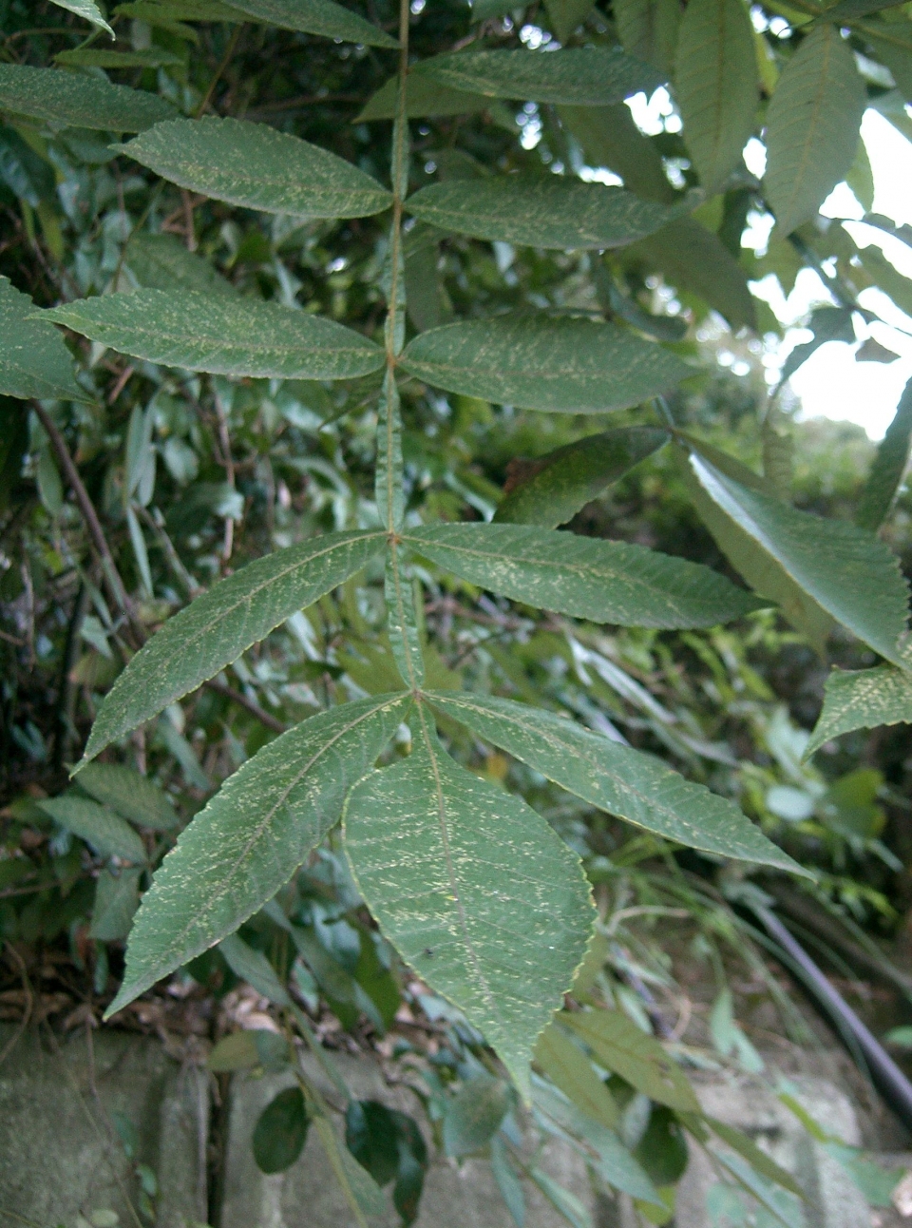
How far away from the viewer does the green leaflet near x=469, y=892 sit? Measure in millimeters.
Its depth is about 311 mm.
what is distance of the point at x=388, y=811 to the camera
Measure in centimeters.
About 32.9 cm.
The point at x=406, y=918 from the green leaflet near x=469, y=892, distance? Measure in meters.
Straight line: 0.017 m.
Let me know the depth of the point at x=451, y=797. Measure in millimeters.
Roughly 339 mm from the viewpoint.
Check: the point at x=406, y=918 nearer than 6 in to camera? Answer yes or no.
no
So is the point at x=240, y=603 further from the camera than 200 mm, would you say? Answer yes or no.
yes
